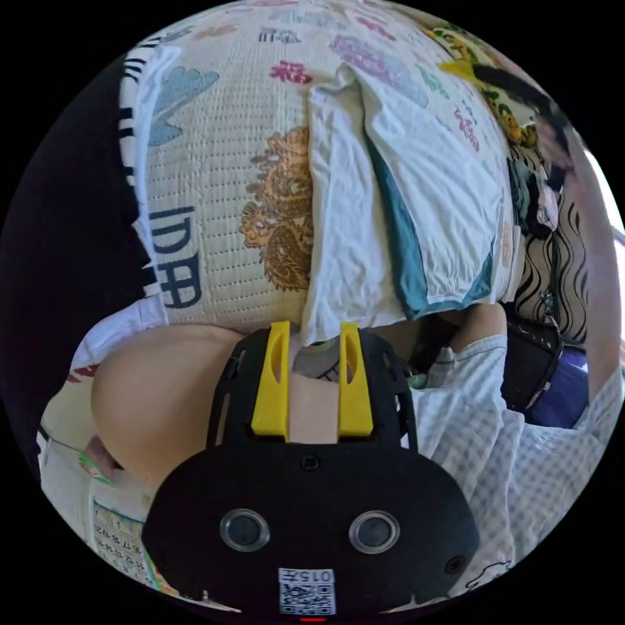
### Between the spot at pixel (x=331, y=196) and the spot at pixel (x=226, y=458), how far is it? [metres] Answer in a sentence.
The Euclidean distance from the spot at pixel (x=226, y=458) to the spot at pixel (x=331, y=196) measures 0.193 m.

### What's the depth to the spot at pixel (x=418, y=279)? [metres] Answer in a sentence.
The spot at pixel (x=418, y=279) lies at roughly 0.219 m from the camera.

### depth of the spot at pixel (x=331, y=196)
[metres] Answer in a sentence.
The distance from the camera to the spot at pixel (x=331, y=196) is 0.147 m.

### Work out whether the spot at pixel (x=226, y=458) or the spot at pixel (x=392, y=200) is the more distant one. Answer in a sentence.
Of the spot at pixel (x=226, y=458) and the spot at pixel (x=392, y=200), the one farther from the camera is the spot at pixel (x=392, y=200).

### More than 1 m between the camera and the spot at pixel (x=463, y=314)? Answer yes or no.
no

